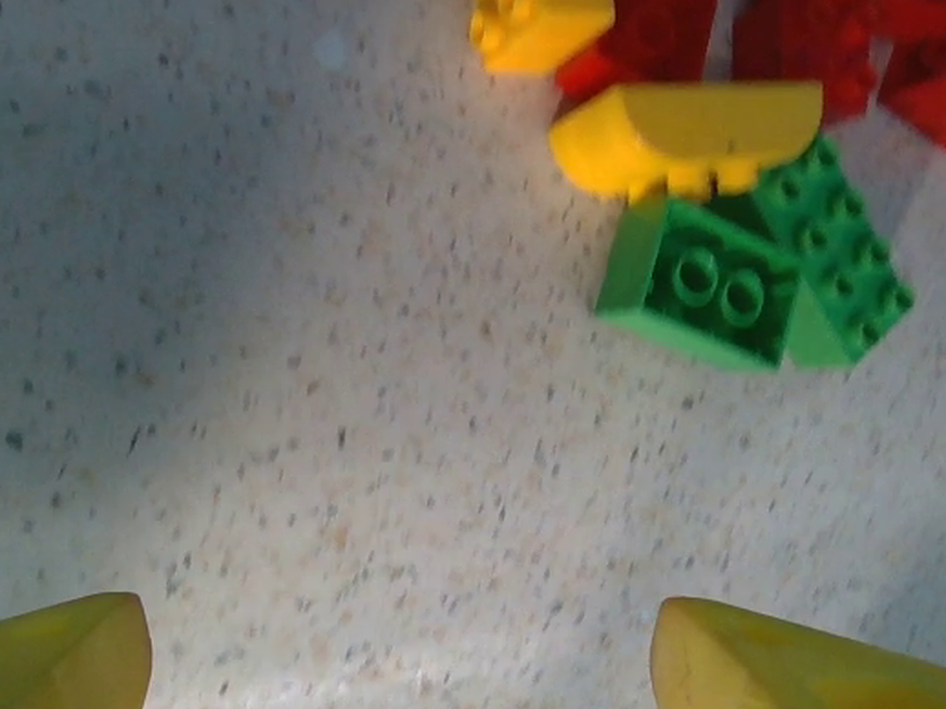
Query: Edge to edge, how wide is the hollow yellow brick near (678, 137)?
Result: 0.027 meters
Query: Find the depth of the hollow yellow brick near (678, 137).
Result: 0.169 meters
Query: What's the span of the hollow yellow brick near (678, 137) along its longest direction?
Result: 0.066 meters
